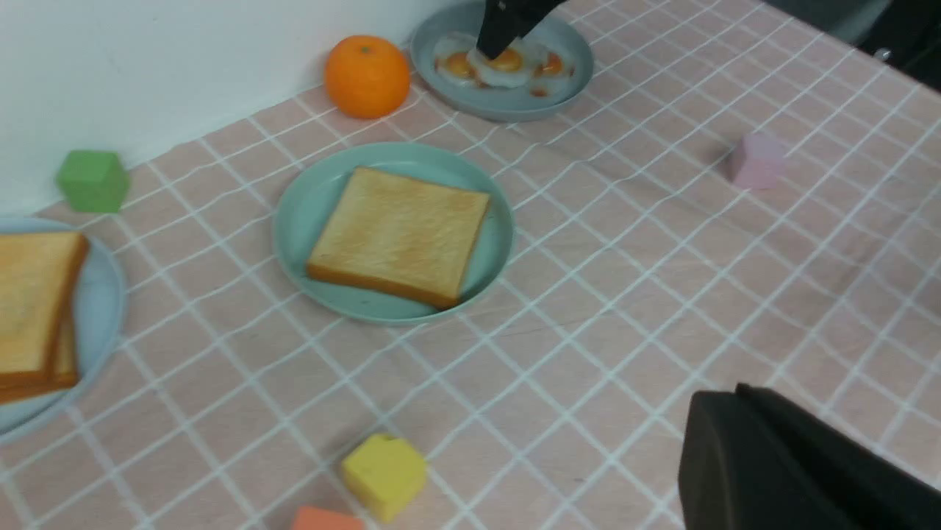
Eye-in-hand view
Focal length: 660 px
Answer with the object that is smaller in real life, the pink cube seen at (756, 160) or the toast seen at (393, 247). Format: JSON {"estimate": "pink cube"}
Taking the pink cube seen at (756, 160) as reference, does the toast lie to the right or left of it in the picture? Format: JSON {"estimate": "left"}
On screen, must the pink cube seen at (756, 160) move down or up to reach the toast? Format: JSON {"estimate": "down"}
